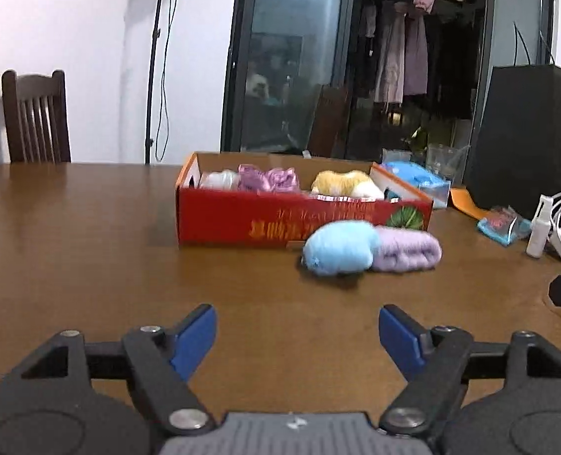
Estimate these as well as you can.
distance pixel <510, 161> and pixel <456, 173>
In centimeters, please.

Best guess: 14.8 centimeters.

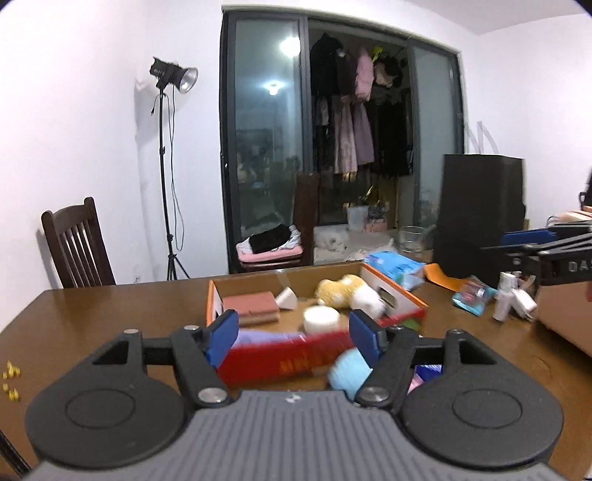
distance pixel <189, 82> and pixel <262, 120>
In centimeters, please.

Best guess: 65.8 centimeters.

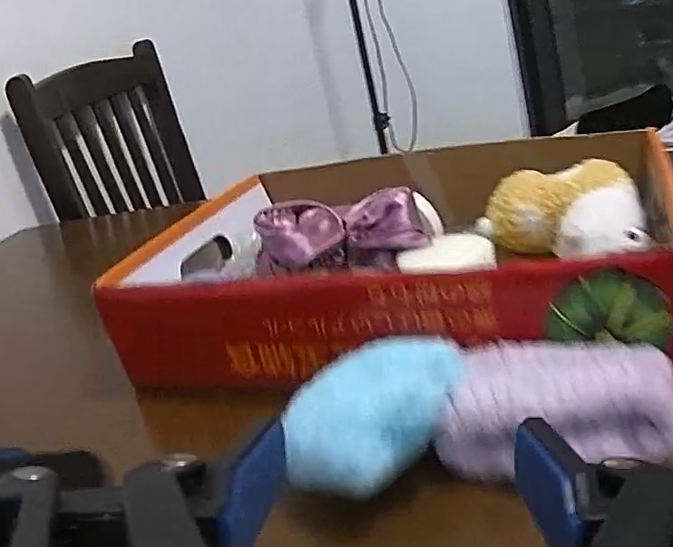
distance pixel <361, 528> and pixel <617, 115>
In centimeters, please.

Best guess: 159.9 centimeters.

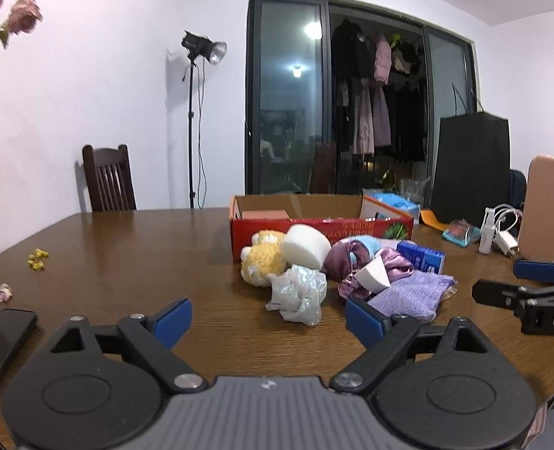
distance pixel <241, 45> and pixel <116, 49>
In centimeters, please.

Best guess: 113.4 centimeters.

